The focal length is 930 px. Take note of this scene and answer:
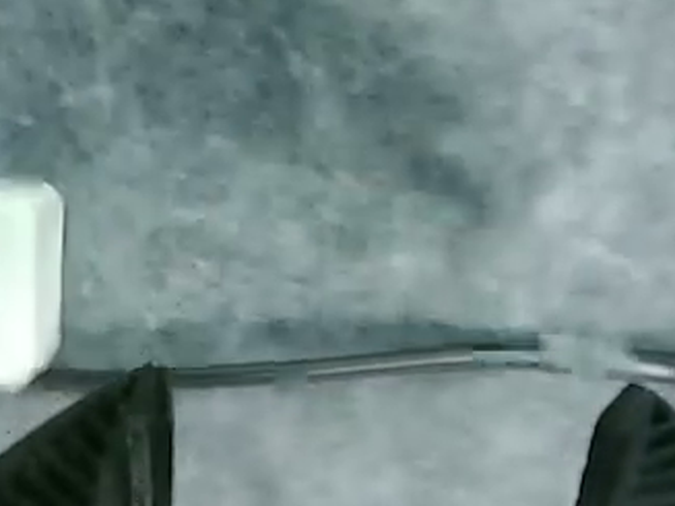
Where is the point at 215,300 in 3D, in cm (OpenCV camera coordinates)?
(-2.1, 0.8, 16.3)

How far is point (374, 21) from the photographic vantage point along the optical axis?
0.16 m

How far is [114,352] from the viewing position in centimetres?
16.4

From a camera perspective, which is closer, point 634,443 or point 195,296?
point 634,443

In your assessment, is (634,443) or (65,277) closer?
(634,443)

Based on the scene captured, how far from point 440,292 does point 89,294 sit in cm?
6.1

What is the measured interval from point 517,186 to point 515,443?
4.5 cm

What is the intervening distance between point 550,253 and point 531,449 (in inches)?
1.37

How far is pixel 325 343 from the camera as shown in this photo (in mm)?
165

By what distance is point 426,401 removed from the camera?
166 millimetres

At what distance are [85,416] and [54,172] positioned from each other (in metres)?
0.06

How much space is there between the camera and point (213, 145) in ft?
0.52

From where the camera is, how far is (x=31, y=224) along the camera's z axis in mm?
144

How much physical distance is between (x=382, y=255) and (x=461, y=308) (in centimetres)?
1.6

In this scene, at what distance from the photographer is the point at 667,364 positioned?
16.6cm

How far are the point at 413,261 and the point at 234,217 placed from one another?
32 mm

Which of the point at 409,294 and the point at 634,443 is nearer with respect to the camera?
the point at 634,443

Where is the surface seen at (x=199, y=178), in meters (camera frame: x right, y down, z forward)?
(-0.024, -0.013, 0.160)

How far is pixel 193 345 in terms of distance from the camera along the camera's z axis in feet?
0.54

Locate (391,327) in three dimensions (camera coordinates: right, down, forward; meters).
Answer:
(0.009, 0.013, 0.164)

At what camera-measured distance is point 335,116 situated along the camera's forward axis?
159 millimetres
